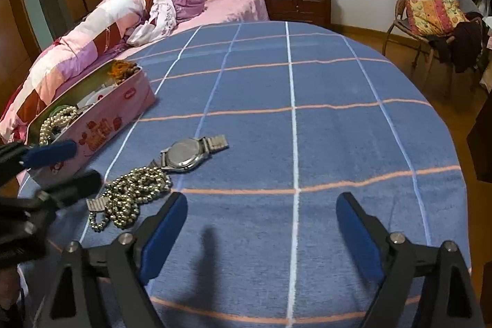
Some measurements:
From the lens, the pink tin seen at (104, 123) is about 0.197 m away.
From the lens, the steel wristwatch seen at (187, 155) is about 0.173 m away.
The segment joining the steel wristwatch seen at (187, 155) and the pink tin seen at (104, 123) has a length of 0.125 m.
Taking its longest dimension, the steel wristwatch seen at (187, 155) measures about 0.060 m.
